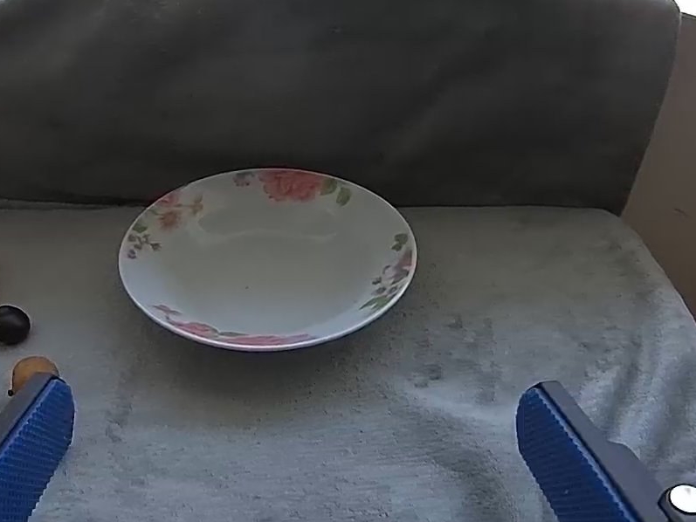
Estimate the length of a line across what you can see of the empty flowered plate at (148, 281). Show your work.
True size ≈ 17.9 cm
Edge pixels: (118, 260), (416, 260)
Size in pixels = 416 − 118 = 298 px
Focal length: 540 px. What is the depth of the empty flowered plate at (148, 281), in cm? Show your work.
Distance from the camera = focal length × true size ÷ size in pixels = 540 × 17.9 ÷ 298 = 32.4 cm
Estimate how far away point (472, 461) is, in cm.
22.2
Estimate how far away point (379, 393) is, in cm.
26.6
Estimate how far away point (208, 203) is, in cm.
37.9
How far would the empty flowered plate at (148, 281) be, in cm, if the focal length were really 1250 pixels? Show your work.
Distance from the camera = focal length × true size ÷ size in pixels = 1250 × 17.9 ÷ 298 = 75.1 cm
